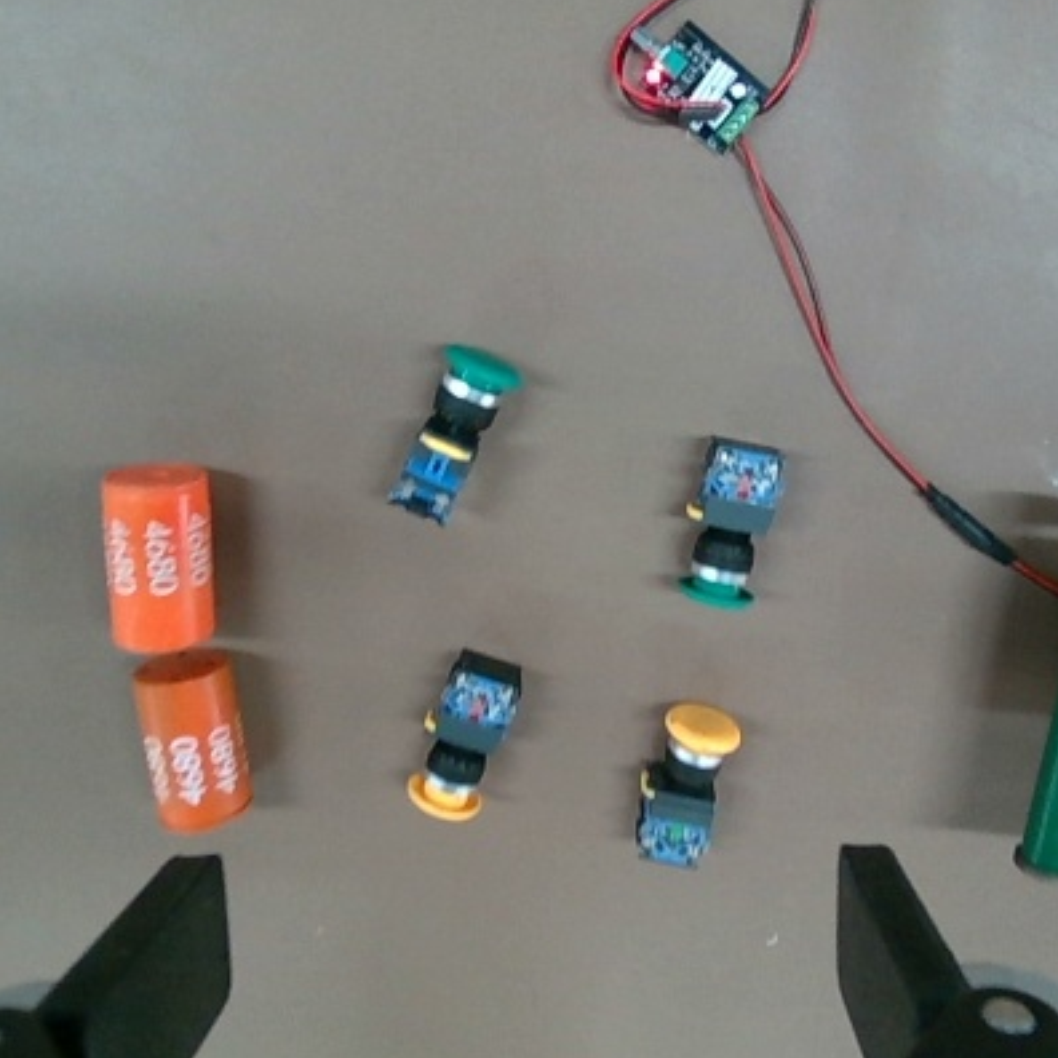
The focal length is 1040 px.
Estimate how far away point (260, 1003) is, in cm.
58.1
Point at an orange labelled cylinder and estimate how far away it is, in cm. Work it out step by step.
Location: (158, 557)
Edge pixels: (154, 464), (164, 651)
Span in pixels = √((164 − 154)² + (651 − 464)²) = 187 px
True span ≈ 8.8 cm
Depth = focal length × true span ÷ span in pixels = 1040 × 8.8 ÷ 187 = 48.9 cm
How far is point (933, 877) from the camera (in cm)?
56.8
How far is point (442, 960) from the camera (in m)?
0.576
